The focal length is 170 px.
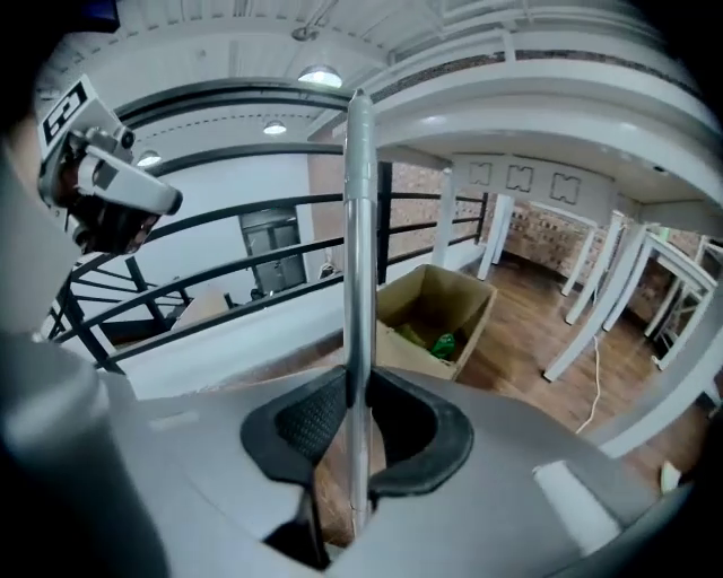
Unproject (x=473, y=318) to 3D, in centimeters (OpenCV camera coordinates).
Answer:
(44.3, 12.7, 60.2)

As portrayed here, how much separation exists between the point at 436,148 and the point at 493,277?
1.181m

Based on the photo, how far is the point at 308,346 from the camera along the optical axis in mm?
688

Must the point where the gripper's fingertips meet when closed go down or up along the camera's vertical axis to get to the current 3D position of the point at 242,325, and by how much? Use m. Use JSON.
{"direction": "down", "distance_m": 0.098}

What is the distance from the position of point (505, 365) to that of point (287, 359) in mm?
905

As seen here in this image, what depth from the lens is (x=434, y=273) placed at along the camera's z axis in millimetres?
685

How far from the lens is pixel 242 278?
4628 mm

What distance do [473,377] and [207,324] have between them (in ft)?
3.344

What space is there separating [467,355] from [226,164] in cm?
568.8

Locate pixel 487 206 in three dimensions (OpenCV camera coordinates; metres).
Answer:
(1.306, -0.844, 1.450)

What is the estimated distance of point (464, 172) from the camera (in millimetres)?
447

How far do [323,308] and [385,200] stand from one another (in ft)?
1.830

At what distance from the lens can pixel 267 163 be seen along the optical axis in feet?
12.212

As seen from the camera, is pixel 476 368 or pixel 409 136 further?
pixel 476 368

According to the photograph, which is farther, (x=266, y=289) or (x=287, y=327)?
(x=266, y=289)

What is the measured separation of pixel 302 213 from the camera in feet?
16.904

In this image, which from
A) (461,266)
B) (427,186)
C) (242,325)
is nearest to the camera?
(242,325)

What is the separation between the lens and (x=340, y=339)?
2.370 ft

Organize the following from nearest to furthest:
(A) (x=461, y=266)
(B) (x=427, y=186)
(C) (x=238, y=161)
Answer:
(A) (x=461, y=266) < (B) (x=427, y=186) < (C) (x=238, y=161)

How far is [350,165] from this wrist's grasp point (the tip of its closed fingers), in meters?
0.136

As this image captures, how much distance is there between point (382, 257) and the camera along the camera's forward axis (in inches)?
33.79

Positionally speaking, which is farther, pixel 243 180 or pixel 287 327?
pixel 243 180

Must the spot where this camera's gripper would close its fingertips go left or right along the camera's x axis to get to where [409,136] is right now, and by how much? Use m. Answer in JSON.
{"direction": "right", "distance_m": 0.090}

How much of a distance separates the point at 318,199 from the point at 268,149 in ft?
0.760

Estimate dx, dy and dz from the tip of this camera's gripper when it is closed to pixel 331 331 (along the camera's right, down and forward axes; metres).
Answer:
(-0.129, 0.146, 0.637)

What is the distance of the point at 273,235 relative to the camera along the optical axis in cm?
510.4

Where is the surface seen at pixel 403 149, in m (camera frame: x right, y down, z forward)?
(0.120, -0.396, 0.408)
